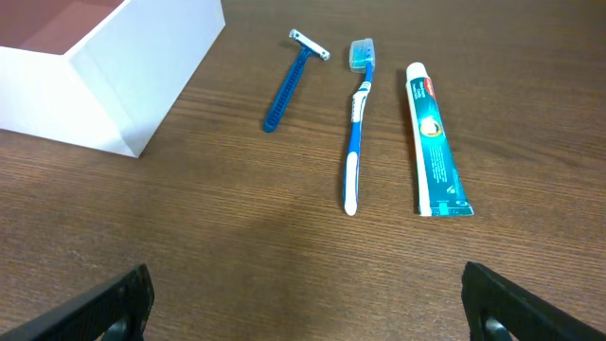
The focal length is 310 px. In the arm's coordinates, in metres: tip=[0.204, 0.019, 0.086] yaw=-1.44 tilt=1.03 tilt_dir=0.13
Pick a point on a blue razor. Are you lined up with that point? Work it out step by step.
Blue razor: pixel (310, 47)
Going straight down, the gripper lands at: (298, 327)
Offset right in the image ≈ 0.008 m
Offset up in the image ≈ 0.241 m
Image right, in the arm's axes = (cos(yaw), sin(yaw)) = (cos(-1.44), sin(-1.44)) = (0.130, -0.991)
Image up, in the arm's axes = (-sin(yaw), cos(yaw)) = (0.991, 0.130)
Move = offset right × image right + offset up × image up = 0.008 × (0.130, -0.991) + 0.241 × (0.991, 0.130) = (0.240, 0.023) m
Target = tip + move = (0.204, 0.019) + (0.240, 0.023) = (0.444, 0.042) m
Distance to move = √(0.240² + 0.023²) = 0.241 m
Lined up (within 0.02 m)? 0.241 ≥ 0.02, so no
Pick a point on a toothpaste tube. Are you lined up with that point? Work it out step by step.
Toothpaste tube: pixel (442, 198)
Going straight down, the gripper lands at: (298, 327)
Offset right in the image ≈ 0.098 m
Offset up in the image ≈ 0.080 m
Image right, in the arm's axes = (cos(yaw), sin(yaw)) = (cos(-1.44), sin(-1.44)) = (0.130, -0.991)
Image up, in the arm's axes = (-sin(yaw), cos(yaw)) = (0.991, 0.130)
Move = offset right × image right + offset up × image up = 0.098 × (0.130, -0.991) + 0.080 × (0.991, 0.130) = (0.092, -0.087) m
Target = tip + move = (0.204, 0.019) + (0.092, -0.087) = (0.296, -0.068) m
Distance to move = √(0.092² + (-0.087)²) = 0.127 m
Lined up (within 0.02 m)? 0.127 ≥ 0.02, so no
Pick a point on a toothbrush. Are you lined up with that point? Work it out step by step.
Toothbrush: pixel (363, 47)
Going straight down, the gripper lands at: (298, 327)
Offset right in the image ≈ 0.060 m
Offset up in the image ≈ 0.244 m
Image right, in the arm's axes = (cos(yaw), sin(yaw)) = (cos(-1.44), sin(-1.44)) = (0.130, -0.991)
Image up, in the arm's axes = (-sin(yaw), cos(yaw)) = (0.991, 0.130)
Move = offset right × image right + offset up × image up = 0.060 × (0.130, -0.991) + 0.244 × (0.991, 0.130) = (0.250, -0.028) m
Target = tip + move = (0.204, 0.019) + (0.250, -0.028) = (0.454, -0.009) m
Distance to move = √(0.250² + (-0.028)²) = 0.252 m
Lined up (within 0.02 m)? 0.252 ≥ 0.02, so no
